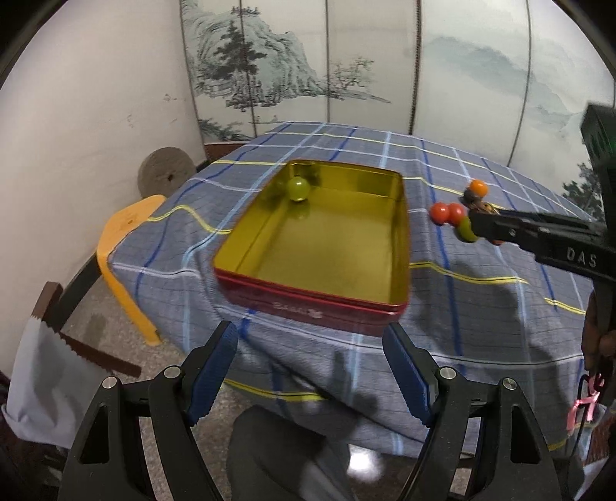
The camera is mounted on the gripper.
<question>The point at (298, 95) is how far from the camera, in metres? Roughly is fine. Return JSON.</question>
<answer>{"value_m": 1.09}</answer>
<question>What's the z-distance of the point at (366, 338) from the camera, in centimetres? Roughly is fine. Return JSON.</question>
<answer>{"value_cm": 20}</answer>
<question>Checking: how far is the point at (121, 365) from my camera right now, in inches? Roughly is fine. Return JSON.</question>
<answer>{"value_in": 26}</answer>
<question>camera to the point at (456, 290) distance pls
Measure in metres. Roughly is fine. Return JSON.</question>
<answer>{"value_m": 0.23}</answer>
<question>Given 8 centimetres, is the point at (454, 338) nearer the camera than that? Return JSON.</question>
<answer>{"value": false}</answer>
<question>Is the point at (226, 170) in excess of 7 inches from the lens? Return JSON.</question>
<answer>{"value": true}</answer>
